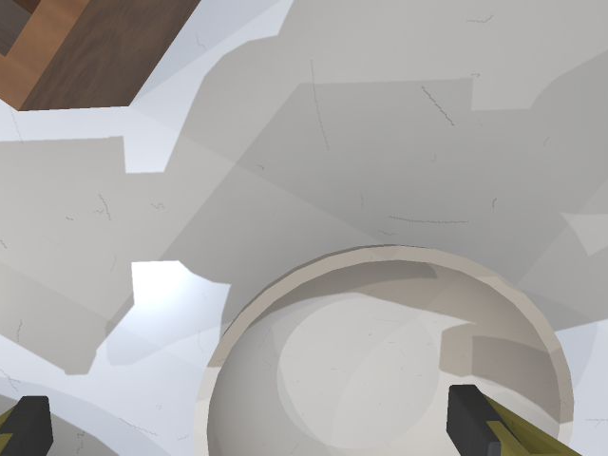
In the left-right direction, how far is the bowl at <377, 358> from the fingers? Give it in centimeters. -> 3.4 to the right
Side offset from my fingertips to the point at <511, 212>? Give it in centimeters. -> 6.8 to the right
how far is the point at <275, 388> away from the gripper tips
Give it in centimeters. Just the number. -> 2.2
